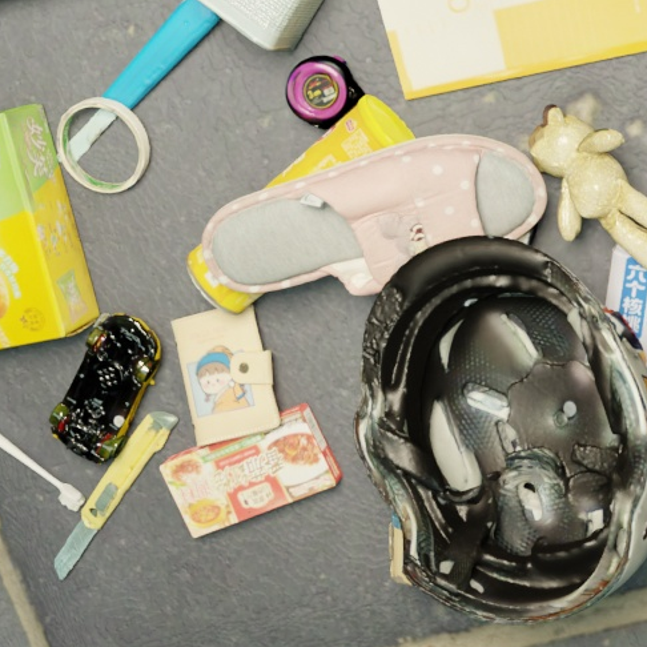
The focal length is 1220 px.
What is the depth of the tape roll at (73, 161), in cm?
107.9
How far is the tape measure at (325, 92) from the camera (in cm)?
100.9
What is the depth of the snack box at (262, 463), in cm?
109.7
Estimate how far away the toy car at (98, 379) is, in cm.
111.4
